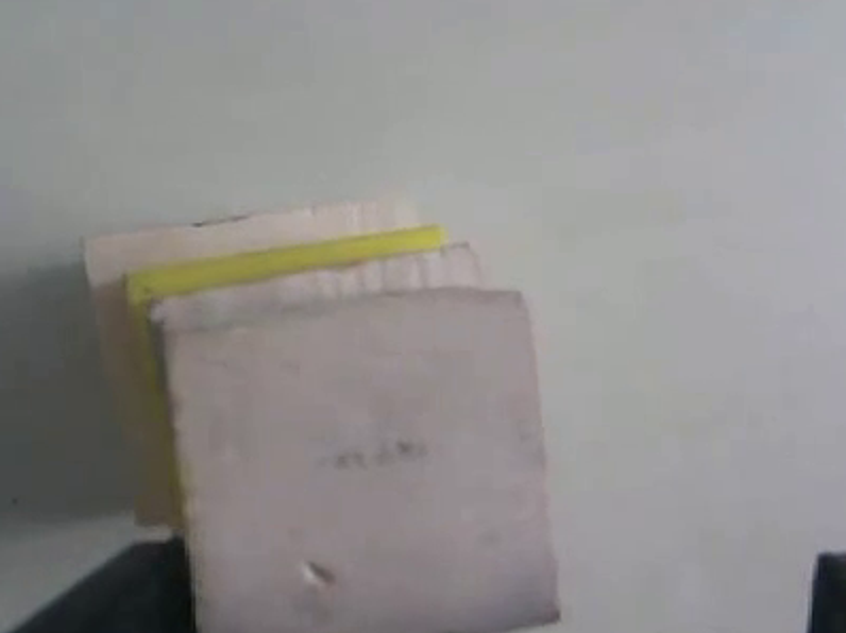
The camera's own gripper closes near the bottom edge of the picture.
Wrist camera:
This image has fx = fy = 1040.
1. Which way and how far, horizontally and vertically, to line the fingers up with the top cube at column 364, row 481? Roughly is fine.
17 millimeters left, 19 millimeters up.
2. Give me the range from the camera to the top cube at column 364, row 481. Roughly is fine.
112 millimeters.
